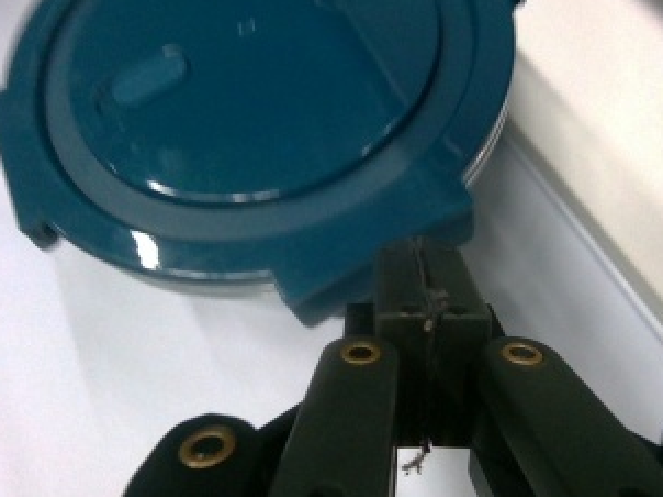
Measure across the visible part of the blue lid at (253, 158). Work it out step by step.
Actual span ≈ 12.8 cm
Opposite edges: (3, 158), (475, 158)
Span in pixels = 475 - 3 = 472 px
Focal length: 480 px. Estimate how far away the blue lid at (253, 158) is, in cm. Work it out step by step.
Distance = focal length * actual span / span in pixels = 480 * 12.8 / 472 = 13.0 cm
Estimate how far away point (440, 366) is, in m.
0.079
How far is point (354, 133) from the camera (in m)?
0.121
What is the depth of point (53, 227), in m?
0.118
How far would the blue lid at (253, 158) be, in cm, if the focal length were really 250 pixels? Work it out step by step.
Distance = focal length * actual span / span in pixels = 250 * 12.8 / 472 = 6.8 cm
